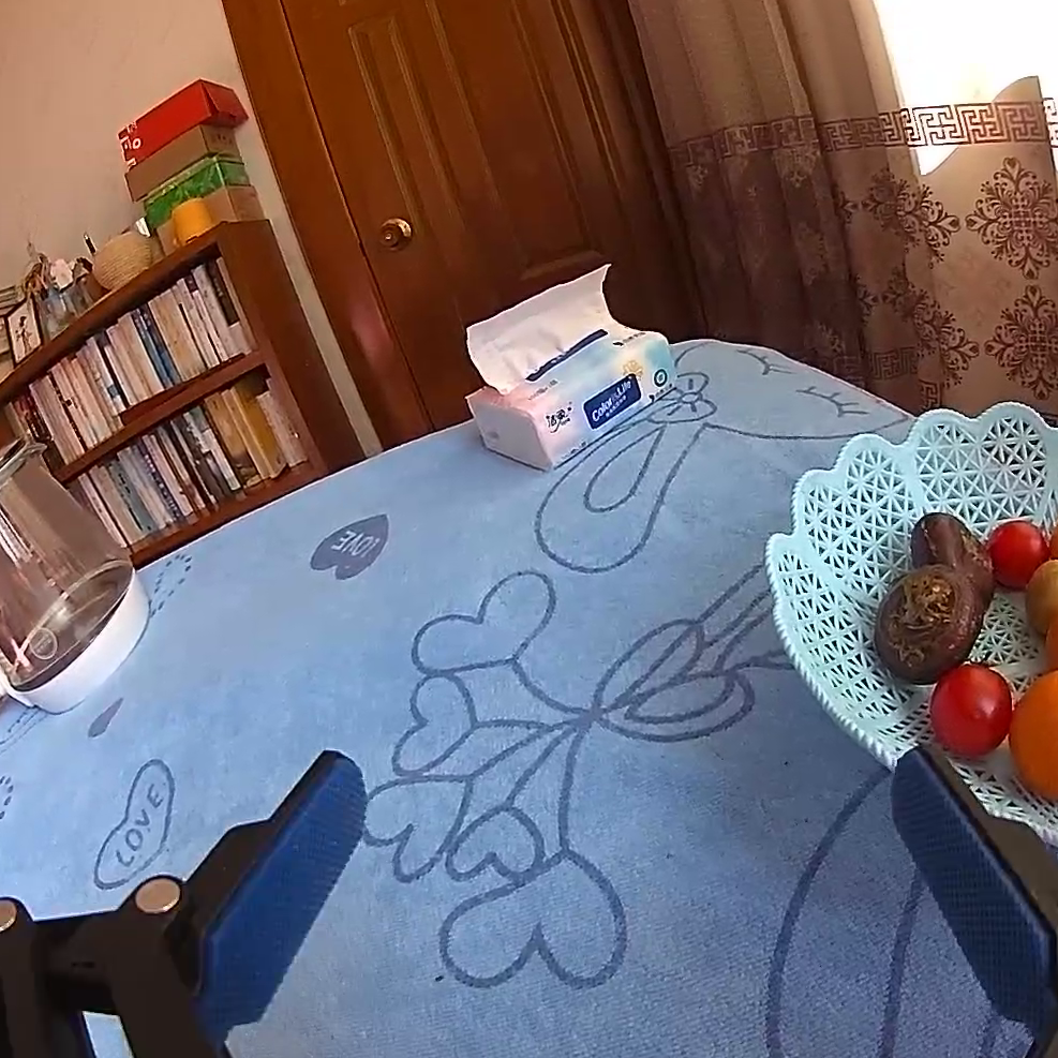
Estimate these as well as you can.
width across the tissue pack (cm): 14
the tissue pack camera distance (cm): 42
